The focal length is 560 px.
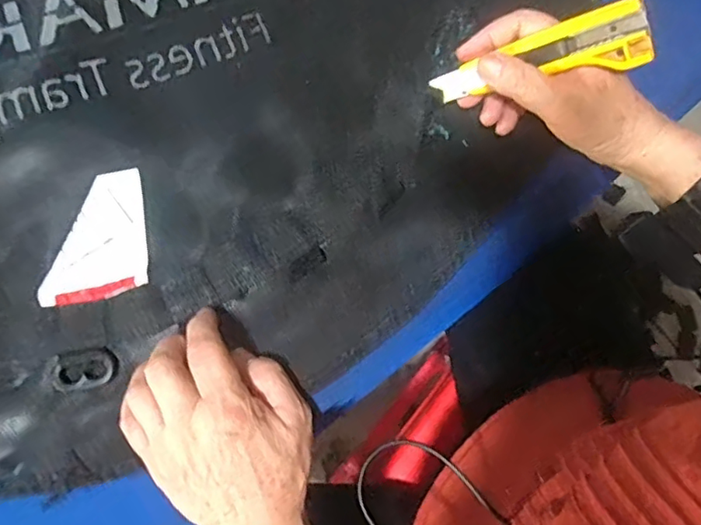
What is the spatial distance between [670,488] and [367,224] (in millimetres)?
265

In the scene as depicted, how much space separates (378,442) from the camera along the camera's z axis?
88.3cm

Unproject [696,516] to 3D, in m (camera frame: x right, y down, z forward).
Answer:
(0.141, 0.103, 0.211)

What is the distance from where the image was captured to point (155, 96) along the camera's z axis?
46.4cm

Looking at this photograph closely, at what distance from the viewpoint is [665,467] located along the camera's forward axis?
231 mm

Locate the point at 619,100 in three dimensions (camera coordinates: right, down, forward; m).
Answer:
(0.180, -0.108, 0.353)

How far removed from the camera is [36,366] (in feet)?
1.36

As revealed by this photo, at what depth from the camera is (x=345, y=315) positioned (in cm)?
40.6

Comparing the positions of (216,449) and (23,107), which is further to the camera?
(23,107)

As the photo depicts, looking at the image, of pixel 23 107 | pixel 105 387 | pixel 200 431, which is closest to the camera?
pixel 200 431

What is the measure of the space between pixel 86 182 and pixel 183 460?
22.5 cm

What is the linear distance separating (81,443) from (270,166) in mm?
234

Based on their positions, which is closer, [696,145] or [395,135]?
[696,145]

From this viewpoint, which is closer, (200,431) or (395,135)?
(200,431)

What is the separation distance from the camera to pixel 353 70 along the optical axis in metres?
0.45

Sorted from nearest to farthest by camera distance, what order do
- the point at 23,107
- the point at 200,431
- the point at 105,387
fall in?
the point at 200,431, the point at 105,387, the point at 23,107

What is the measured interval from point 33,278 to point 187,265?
10.9 cm

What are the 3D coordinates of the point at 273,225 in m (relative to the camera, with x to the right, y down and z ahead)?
(-0.055, -0.028, 0.429)

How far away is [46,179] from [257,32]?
0.20 metres

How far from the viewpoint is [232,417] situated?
1.144ft

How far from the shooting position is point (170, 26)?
1.563ft

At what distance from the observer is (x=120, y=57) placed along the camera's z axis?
0.47 meters

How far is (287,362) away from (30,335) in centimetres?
17.9
